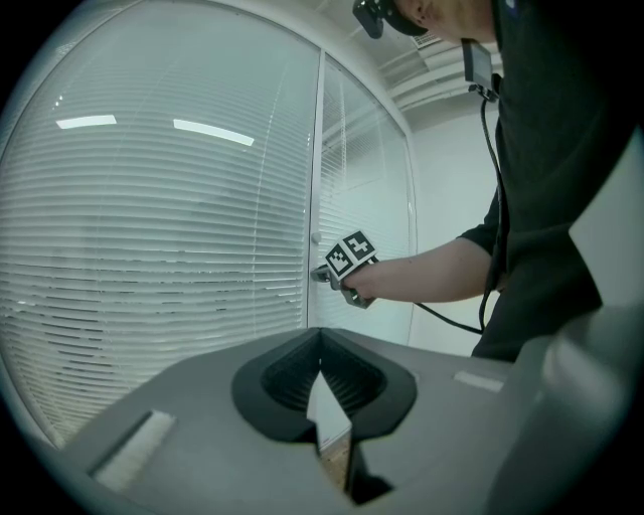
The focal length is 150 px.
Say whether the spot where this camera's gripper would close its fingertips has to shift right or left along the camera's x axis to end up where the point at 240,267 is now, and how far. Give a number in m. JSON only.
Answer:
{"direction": "left", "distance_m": 0.194}

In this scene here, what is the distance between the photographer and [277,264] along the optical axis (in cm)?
37.7

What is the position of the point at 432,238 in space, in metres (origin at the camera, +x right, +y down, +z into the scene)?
(0.830, -0.137, 1.007)

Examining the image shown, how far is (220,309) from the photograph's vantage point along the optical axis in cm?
28.9

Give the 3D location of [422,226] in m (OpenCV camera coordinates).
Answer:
(0.777, -0.237, 1.057)

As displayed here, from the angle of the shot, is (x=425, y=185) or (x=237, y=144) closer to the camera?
(x=237, y=144)

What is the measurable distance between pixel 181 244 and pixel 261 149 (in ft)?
0.982

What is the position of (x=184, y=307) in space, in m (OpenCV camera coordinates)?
(-0.283, 0.103, 0.239)

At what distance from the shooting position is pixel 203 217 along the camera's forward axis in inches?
10.41

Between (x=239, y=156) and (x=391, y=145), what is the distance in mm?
964

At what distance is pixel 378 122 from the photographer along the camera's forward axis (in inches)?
28.59

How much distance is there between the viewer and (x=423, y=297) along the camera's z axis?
0.222m

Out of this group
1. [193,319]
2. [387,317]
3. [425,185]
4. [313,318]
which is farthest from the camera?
[425,185]

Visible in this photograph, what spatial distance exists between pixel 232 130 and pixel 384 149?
0.812 metres

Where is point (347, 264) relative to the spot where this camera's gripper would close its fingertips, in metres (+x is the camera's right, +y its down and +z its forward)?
(0.038, -0.040, 0.168)

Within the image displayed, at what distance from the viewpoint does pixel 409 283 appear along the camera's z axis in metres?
0.230

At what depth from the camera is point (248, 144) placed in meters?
0.309

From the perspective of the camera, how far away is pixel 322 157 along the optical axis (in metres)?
0.459

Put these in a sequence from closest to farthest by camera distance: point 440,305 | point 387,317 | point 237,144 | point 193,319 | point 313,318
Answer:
point 193,319, point 237,144, point 313,318, point 387,317, point 440,305

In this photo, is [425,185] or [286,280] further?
[425,185]

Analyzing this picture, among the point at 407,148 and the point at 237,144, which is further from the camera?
the point at 407,148

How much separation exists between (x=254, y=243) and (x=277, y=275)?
98 millimetres

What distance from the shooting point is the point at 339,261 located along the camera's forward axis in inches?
11.38

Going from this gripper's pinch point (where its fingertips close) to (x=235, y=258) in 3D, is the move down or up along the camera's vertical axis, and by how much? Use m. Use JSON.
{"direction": "up", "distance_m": 0.051}

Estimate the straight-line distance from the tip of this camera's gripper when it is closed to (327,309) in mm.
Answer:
392

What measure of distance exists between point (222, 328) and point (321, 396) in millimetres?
443

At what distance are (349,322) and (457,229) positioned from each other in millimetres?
1046
